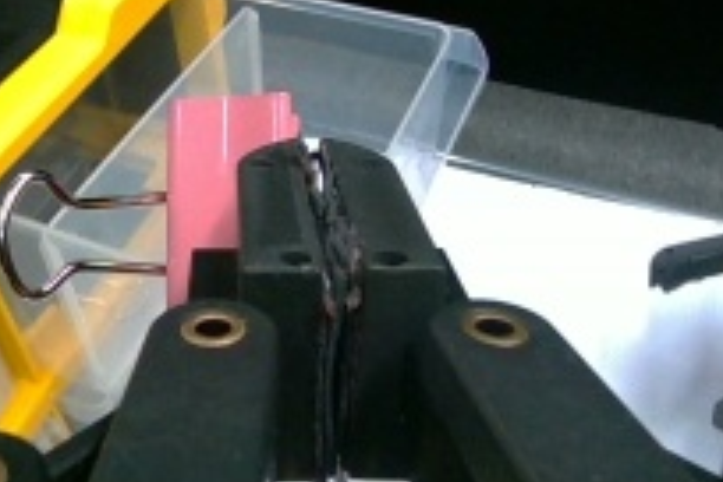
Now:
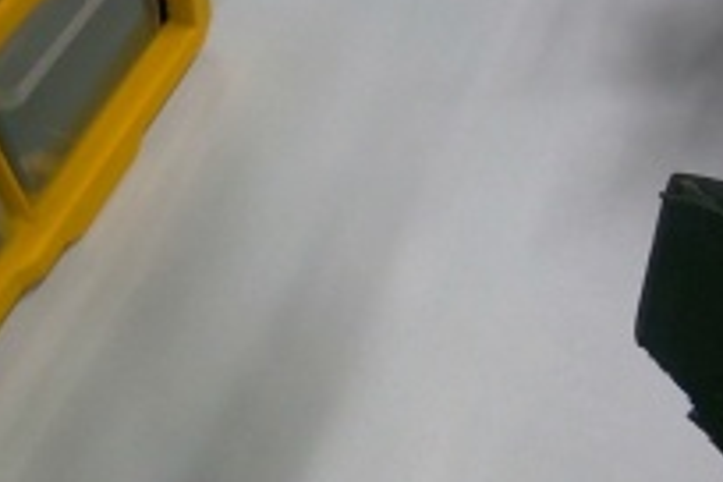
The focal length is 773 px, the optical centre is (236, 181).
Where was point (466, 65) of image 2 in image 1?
hidden
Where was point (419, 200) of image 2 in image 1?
out of view
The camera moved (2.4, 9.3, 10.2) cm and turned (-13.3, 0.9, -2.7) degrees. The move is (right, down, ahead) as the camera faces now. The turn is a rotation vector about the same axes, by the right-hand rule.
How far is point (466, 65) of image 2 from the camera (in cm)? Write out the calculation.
Same point in image 1: hidden, so can't triangulate
Estimated depth ≈ 37.5 cm
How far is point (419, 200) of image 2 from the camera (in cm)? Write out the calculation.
Same point in image 1: out of view, so can't triangulate
Estimated depth ≈ 33.4 cm
